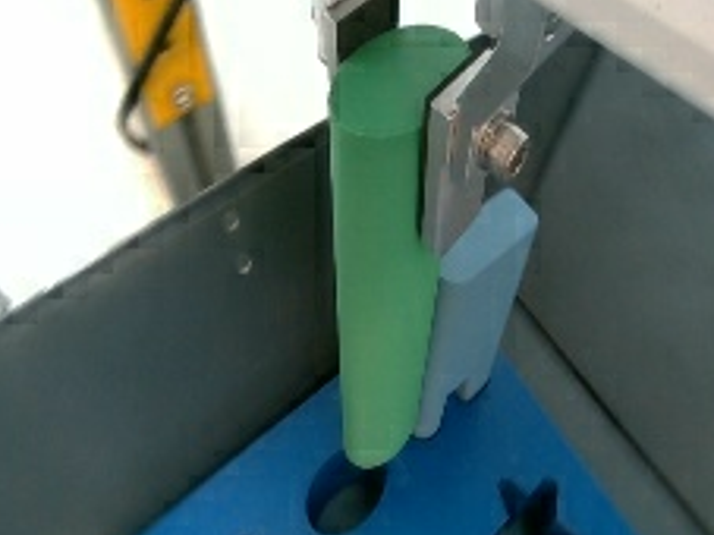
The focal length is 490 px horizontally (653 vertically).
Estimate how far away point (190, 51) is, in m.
0.23
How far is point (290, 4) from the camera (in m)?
0.50
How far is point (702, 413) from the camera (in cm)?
30.0
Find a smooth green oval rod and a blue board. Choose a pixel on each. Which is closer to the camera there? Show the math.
Smooth green oval rod: at (379, 105), depth ≈ 12.4 cm
Blue board: at (438, 514), depth ≈ 25.4 cm
Compare the depths: 12.4 < 25.4
Closer: smooth green oval rod
